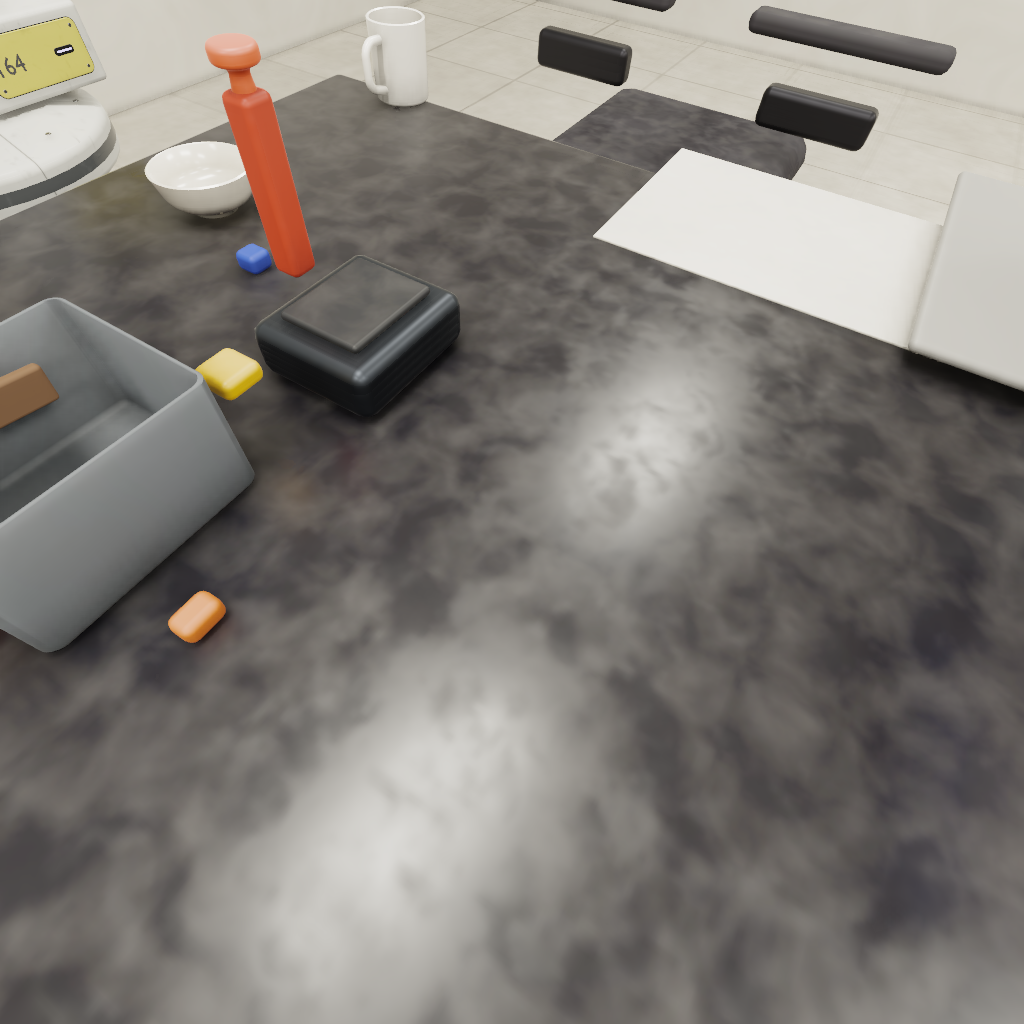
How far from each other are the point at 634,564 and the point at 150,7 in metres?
3.470

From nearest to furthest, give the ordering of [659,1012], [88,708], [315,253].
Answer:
[659,1012] → [88,708] → [315,253]

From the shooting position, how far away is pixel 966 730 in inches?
13.39

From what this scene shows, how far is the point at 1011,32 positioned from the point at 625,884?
14.303 ft

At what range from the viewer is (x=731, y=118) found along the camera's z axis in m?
1.347

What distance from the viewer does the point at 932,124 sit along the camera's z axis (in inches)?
112.58

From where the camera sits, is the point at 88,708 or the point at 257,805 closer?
the point at 257,805

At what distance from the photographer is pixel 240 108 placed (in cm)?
36.6

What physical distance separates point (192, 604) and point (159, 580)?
4.8cm

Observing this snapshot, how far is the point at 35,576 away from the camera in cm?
30.3

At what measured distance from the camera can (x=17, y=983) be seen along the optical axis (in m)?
0.255

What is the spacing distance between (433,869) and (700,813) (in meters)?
0.147

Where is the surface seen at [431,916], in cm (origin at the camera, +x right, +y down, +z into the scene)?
(-4.0, 20.1, 27.6)

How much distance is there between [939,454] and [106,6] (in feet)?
11.264

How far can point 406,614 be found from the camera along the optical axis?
0.366 m

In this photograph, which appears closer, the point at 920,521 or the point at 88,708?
the point at 88,708

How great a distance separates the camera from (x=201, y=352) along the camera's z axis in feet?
1.641

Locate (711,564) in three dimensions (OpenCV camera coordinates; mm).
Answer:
(143, 38, 399)

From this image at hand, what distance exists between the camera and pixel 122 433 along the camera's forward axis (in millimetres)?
439

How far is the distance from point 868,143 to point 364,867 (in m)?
3.593

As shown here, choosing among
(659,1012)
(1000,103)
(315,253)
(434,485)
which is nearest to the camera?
(659,1012)

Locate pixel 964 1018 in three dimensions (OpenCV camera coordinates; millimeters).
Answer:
(214, 240, 263)

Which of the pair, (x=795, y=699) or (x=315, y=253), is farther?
(x=315, y=253)
